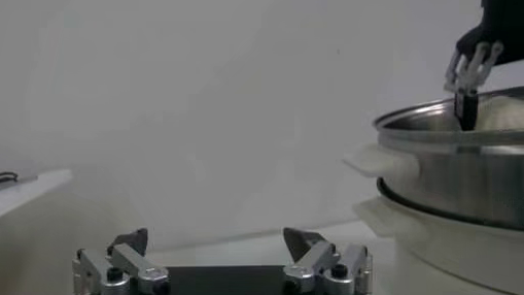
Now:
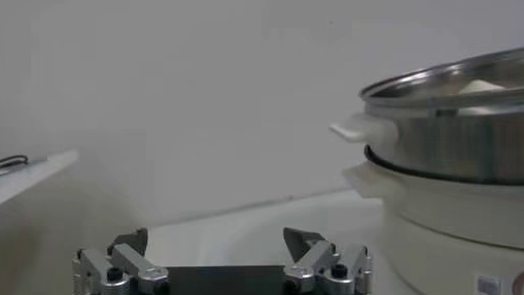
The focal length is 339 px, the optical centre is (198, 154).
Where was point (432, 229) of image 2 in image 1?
[453, 274]
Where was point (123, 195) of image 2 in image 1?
[115, 217]
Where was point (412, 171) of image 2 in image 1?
[431, 210]
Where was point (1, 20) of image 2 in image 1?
[0, 31]
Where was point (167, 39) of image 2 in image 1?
[169, 59]
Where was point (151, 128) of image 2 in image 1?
[149, 148]
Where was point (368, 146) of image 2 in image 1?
[380, 180]
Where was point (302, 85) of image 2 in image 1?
[305, 111]
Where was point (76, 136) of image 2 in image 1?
[70, 154]
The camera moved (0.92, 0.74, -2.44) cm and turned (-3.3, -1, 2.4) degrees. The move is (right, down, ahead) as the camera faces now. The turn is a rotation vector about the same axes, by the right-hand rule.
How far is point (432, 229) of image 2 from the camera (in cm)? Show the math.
Match in image 1: (453, 274)
Lens distortion: small
Corrected for the turn = (453, 274) rotated by (3.3, 1, -2.4) degrees = (462, 243)
Shift in x = 462 − 432 = 30 px
Pixels from centre = 462 − 198 = 264 px
Depth = (focal length × move right − pixels from centre × move ahead) / shift = (339 × 0.92 − 264 × (-2.44)) / 30 = (311.88 − (-644.16)) / 30 = 956.04 / 30 = 31.9 cm
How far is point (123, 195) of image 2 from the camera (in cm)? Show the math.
Match in image 1: (115, 217)
Lens distortion: small
Corrected for the turn = (115, 217) rotated by (3.3, 1, -2.4) degrees = (124, 200)
Shift in y = 200 − 195 = 5 px, too small to triangulate
Depth by eye ≈ 74.5 cm
